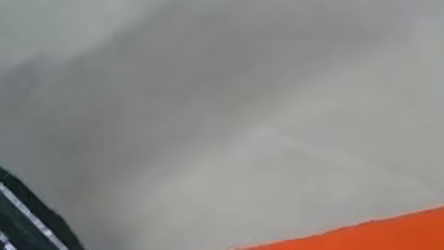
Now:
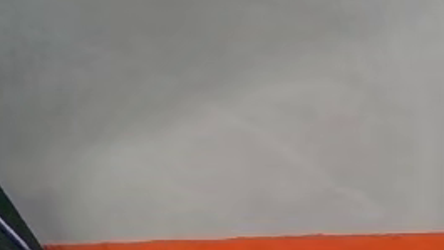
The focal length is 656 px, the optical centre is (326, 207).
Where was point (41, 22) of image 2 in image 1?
[115, 87]
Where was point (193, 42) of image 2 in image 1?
[242, 80]
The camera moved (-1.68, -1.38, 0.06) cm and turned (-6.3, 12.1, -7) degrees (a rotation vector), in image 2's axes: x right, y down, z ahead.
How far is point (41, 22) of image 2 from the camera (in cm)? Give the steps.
Same point in image 1: (115, 87)
Lens distortion: small
Corrected for the turn = (115, 87) rotated by (6.3, -12.1, 7) degrees = (-37, -43)
Disparity in x = -37 − 41 = -78 px
Pixels from centre = -37 − 326 = -363 px
Depth = (focal length × move right − pixels from centre × move ahead) / disparity = (656 × (-1.68) − (-363) × 0.06) / (-78) = (-1102.08 − (-21.78)) / (-78) = -1080.3 / (-78) = 13.8 cm
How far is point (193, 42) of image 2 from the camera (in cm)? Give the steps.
Same point in image 1: (242, 80)
Lens distortion: small
Corrected for the turn = (242, 80) rotated by (6.3, -12.1, 7) degrees = (113, -24)
Disparity in x = 113 − 193 = -80 px
Pixels from centre = 113 − 326 = -213 px
Depth = (focal length × move right − pixels from centre × move ahead) / disparity = (656 × (-1.68) − (-213) × 0.06) / (-80) = (-1102.08 − (-12.78)) / (-80) = -1089.3 / (-80) = 13.6 cm
